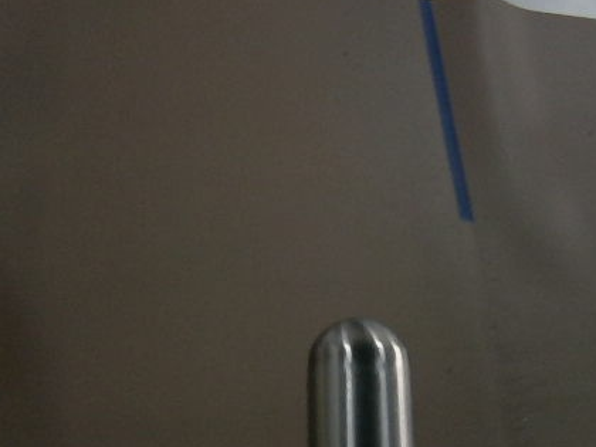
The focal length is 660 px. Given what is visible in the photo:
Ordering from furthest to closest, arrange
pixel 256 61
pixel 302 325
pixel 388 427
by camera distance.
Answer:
1. pixel 256 61
2. pixel 302 325
3. pixel 388 427

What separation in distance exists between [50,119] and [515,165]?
0.888 feet

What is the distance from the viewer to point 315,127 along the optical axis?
15.27 inches

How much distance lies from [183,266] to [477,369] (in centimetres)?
16.8

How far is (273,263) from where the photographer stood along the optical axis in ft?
1.162

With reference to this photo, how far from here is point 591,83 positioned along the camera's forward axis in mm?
443

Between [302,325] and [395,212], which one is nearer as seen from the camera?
[302,325]

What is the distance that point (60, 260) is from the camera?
0.335 metres

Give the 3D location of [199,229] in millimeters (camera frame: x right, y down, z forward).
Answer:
(-52, 3, 354)

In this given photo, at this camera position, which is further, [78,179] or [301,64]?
[301,64]

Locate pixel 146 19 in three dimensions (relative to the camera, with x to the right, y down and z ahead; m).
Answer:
(-0.087, -0.118, 0.391)

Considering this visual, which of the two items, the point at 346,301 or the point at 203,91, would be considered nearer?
the point at 346,301

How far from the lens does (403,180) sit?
1.269ft

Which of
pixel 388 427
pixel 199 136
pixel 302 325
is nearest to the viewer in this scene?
pixel 388 427

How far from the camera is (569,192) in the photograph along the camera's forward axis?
0.407 meters

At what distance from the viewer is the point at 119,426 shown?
0.313 metres

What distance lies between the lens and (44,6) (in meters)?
0.383

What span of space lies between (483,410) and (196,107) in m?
0.230

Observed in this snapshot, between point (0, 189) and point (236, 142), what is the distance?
0.124 meters

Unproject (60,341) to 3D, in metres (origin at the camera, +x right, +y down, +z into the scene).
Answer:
(-0.115, 0.057, 0.322)

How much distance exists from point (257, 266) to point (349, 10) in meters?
0.180

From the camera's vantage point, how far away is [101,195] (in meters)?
0.350
